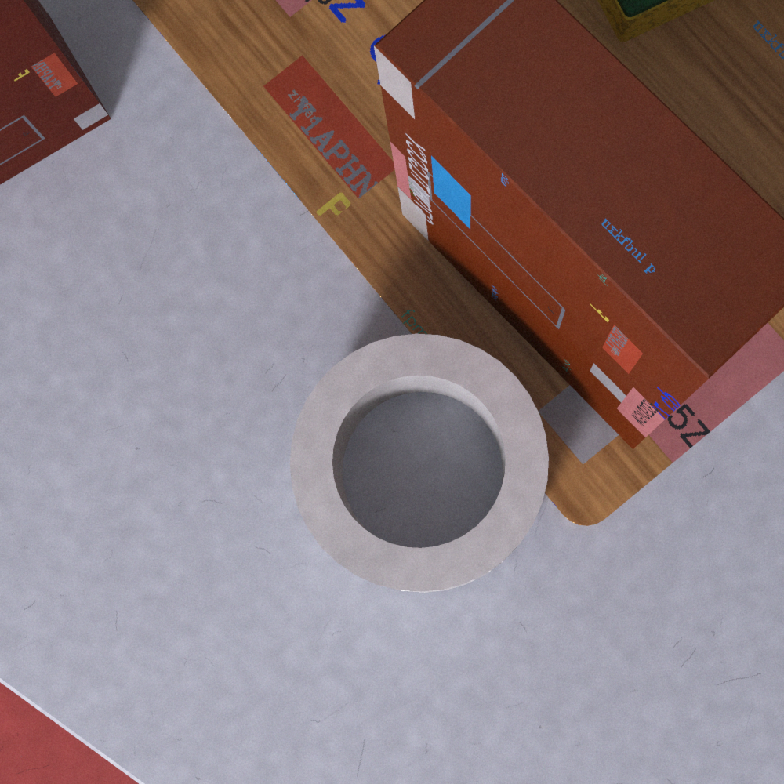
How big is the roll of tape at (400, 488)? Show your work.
Actual size ~ 11.3 cm
Opposite edges: (347, 569), (490, 355)
Size in pixels = sqrt((490 - 347)**2 + (569 - 355)**2) = 257 px
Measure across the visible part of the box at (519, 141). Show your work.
Actual size ~ 15.8 cm
Opposite edges: (401, 21), (731, 356)
Size in pixels = sqrt((731 - 401)**2 + (356 - 21)**2) = 470 px
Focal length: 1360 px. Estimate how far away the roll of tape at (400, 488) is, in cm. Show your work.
Depth = focal length * actual size / size in pixels = 1360 * 11.3 / 257 = 59.8 cm
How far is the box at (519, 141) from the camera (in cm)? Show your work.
Depth = focal length * actual size / size in pixels = 1360 * 15.8 / 470 = 45.7 cm
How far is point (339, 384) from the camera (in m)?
0.605
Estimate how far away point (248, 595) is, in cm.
64.2
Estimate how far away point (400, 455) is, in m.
0.648
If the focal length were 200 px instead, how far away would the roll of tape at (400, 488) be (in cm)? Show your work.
Depth = focal length * actual size / size in pixels = 200 * 11.3 / 257 = 8.8 cm
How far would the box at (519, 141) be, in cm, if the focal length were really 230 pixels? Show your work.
Depth = focal length * actual size / size in pixels = 230 * 15.8 / 470 = 7.7 cm
